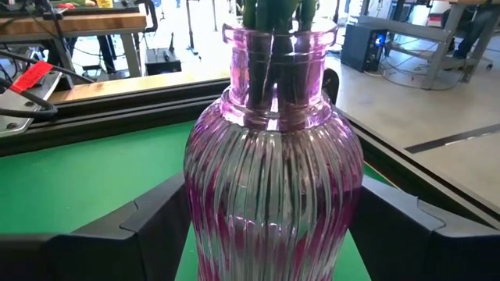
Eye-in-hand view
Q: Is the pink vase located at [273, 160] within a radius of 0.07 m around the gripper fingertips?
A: Yes.
